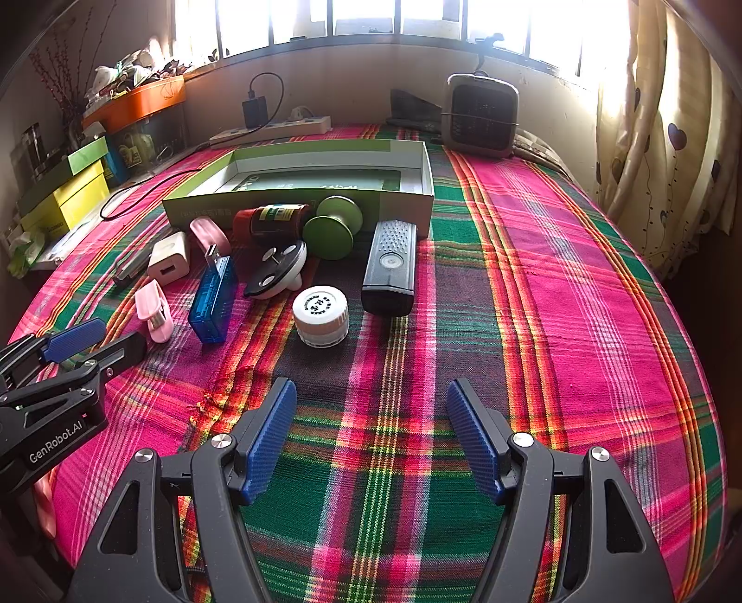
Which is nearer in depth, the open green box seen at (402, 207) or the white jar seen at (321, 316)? the white jar
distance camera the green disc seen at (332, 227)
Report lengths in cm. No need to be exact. Depth: 17 centimetres.
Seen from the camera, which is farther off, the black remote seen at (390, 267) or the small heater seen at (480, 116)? The small heater, it's more distant.
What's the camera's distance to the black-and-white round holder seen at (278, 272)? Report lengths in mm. Looks like 149 millimetres.
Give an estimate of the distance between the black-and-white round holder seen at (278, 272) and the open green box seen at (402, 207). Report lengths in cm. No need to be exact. I'd say 10 centimetres.
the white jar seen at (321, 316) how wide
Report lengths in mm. Approximately 26 millimetres.
